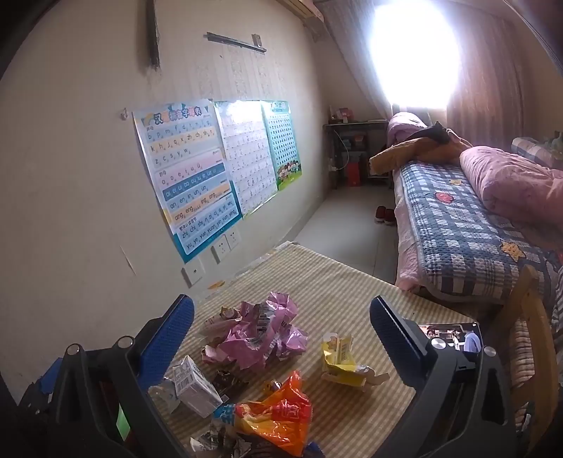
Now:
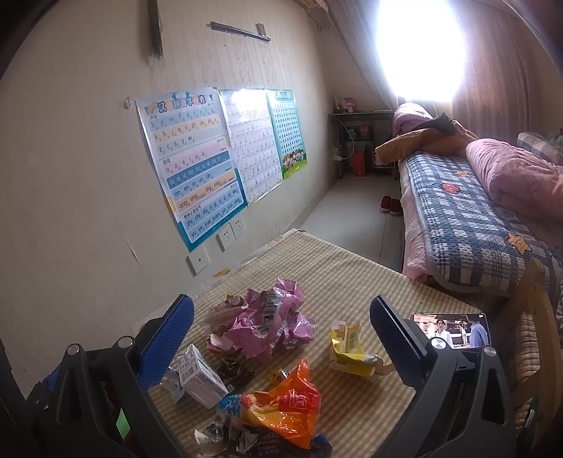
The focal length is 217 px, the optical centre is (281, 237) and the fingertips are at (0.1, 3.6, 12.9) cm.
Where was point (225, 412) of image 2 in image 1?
[219, 421]
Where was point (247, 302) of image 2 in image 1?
[241, 314]
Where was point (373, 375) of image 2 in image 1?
[365, 385]
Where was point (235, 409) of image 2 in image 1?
[229, 418]
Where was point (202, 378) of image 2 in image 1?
[197, 388]
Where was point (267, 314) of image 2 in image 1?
[260, 326]
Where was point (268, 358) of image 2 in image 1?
[261, 369]
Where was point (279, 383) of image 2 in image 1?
[272, 393]
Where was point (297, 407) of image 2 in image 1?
[290, 416]
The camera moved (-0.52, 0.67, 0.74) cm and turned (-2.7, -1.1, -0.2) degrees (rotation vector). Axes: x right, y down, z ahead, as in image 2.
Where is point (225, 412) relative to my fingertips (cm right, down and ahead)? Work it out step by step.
In image 1: (219, 421)
Lens distortion: too large to triangulate
Depth ~ 19.8 cm
Right of the camera ~ -7.1 cm
Down from the camera ~ 21.7 cm
From the fingertips = (right, down, depth) - fingertips = (-7.1, 21.7, 19.8) - (0.1, 3.6, 12.9) = (-7.2, 18.1, 6.9) cm
Between the fingers? no
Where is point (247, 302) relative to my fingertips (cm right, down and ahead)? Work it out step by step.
In image 1: (241, 314)
Lens distortion: small
Without the rotation = (241, 314) rotated by (2.7, 1.1, 0.2) degrees = (246, 302)
Parallax in x = 246 - 247 = -1 px, too small to triangulate
Depth ~ 37.4 cm
Right of the camera ~ -6.0 cm
Down from the camera ~ 11.5 cm
From the fingertips = (right, down, depth) - fingertips = (-6.0, 11.5, 37.4) - (0.1, 3.6, 12.9) = (-6.1, 7.9, 24.5) cm
Between the fingers? no
